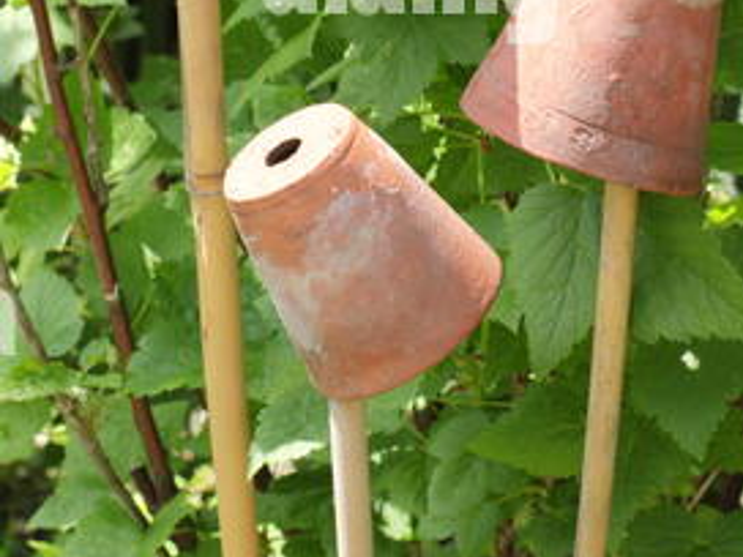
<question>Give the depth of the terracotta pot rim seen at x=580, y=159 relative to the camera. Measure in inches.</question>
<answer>The depth is 33.6 in.</answer>
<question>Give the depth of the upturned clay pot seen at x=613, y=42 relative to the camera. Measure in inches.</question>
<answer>The depth is 33.5 in.</answer>
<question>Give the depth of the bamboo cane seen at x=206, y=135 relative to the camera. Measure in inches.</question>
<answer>The depth is 35.4 in.</answer>
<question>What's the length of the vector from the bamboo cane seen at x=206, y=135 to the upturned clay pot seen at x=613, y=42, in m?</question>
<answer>I get 0.147 m.</answer>
